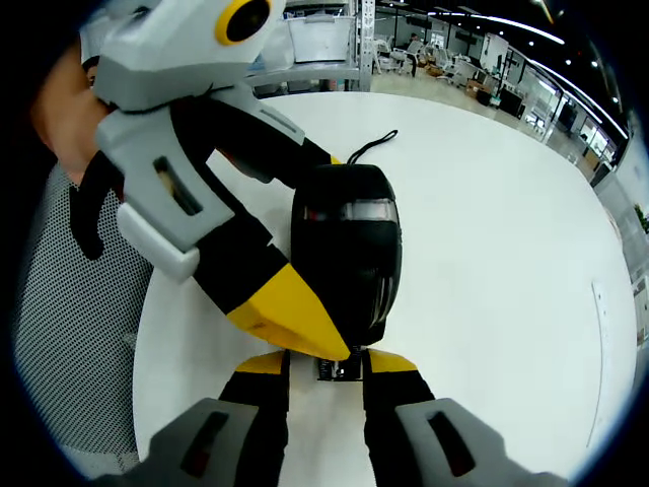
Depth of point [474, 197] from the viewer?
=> ~19.5 cm
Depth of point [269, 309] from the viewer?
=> ~6.2 cm
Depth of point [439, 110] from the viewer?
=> ~32.5 cm
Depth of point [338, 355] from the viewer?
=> ~8.1 cm
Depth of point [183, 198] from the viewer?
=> ~5.7 cm
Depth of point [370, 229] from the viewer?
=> ~7.5 cm
